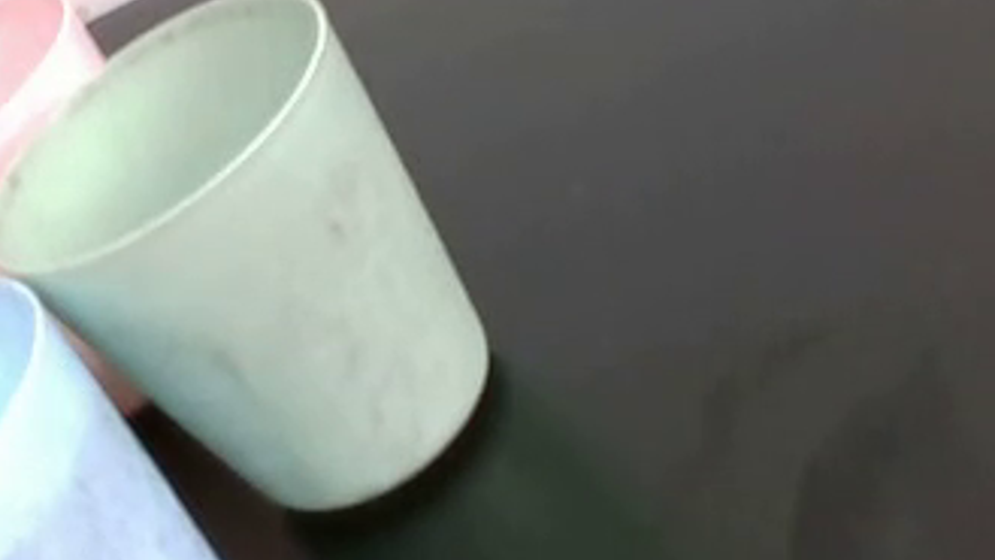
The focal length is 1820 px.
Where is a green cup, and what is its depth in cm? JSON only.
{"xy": [267, 237], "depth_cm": 29.2}
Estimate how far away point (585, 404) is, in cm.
32.1
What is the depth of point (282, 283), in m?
0.297
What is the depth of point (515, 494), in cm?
31.5
